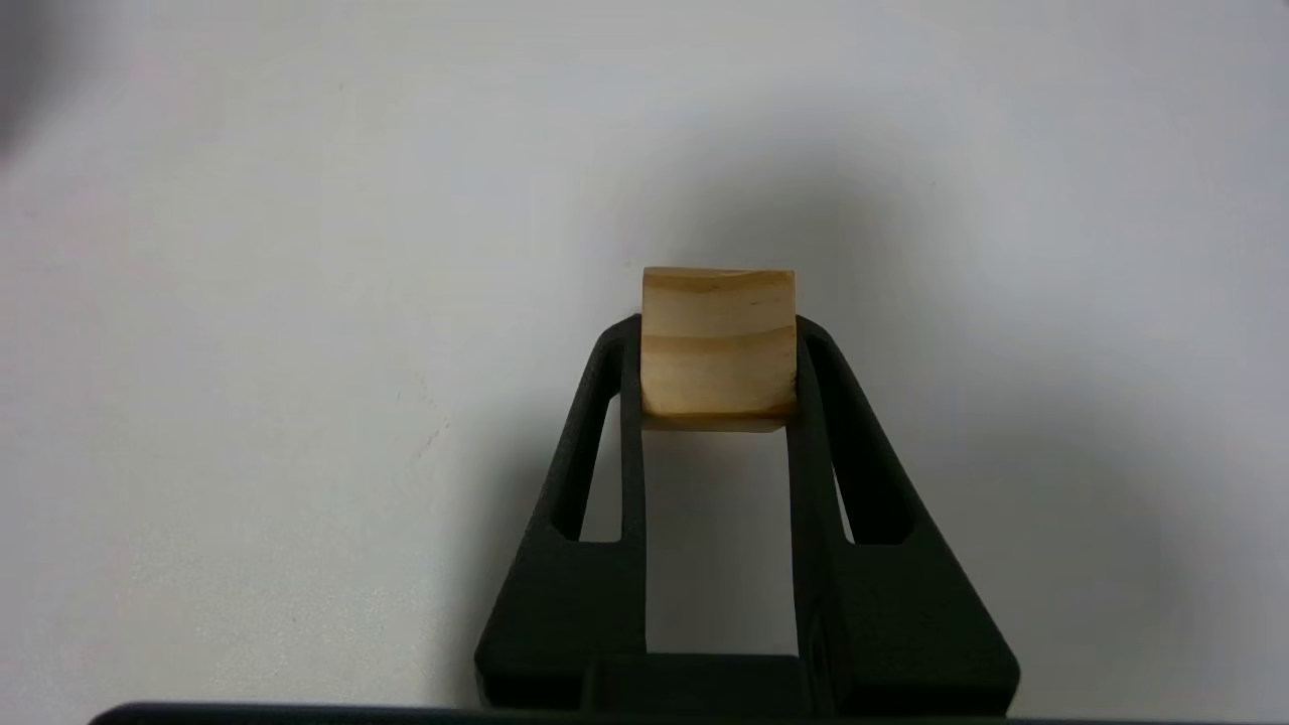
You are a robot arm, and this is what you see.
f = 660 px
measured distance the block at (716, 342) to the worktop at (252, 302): 10.5 cm
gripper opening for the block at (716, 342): 2.8 cm
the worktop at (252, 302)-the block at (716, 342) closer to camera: the block
